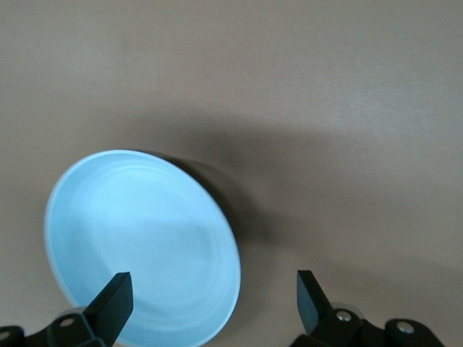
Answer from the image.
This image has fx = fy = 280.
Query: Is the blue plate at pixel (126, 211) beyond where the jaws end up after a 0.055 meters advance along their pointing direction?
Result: yes
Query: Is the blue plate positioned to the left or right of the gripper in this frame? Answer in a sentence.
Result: I'm going with left.
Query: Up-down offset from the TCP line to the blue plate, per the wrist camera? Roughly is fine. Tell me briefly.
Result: Roughly 0.01 meters up.
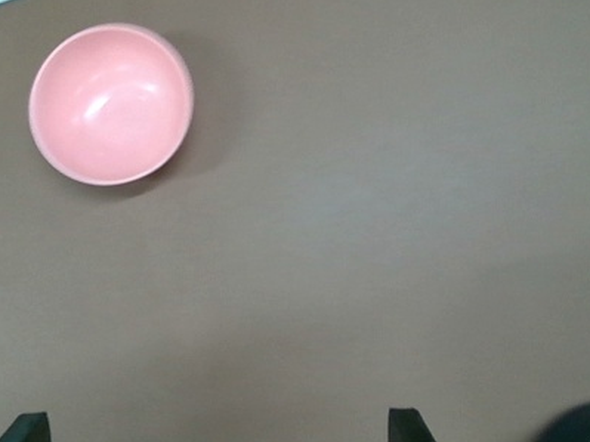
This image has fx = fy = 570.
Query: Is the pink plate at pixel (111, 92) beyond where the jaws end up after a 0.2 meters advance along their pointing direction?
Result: yes
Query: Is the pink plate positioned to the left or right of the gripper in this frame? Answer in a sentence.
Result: I'm going with left.
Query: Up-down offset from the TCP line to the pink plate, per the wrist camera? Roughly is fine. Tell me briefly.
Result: Roughly 0.13 meters up.
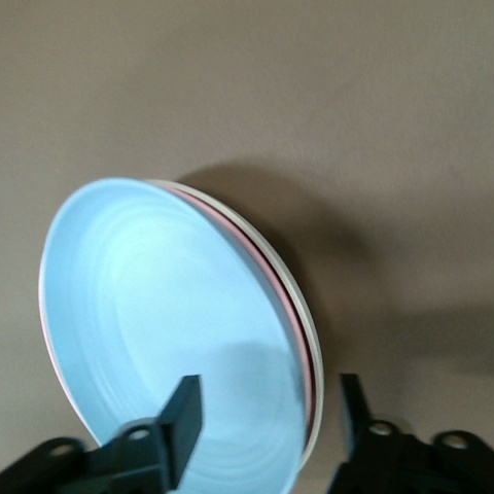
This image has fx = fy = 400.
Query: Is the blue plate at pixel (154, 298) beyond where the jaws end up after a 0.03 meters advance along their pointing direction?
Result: yes
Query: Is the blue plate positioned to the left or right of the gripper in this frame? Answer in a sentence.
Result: I'm going with left.
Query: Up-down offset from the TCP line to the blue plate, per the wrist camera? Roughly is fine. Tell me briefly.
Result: Roughly 0.02 meters up.
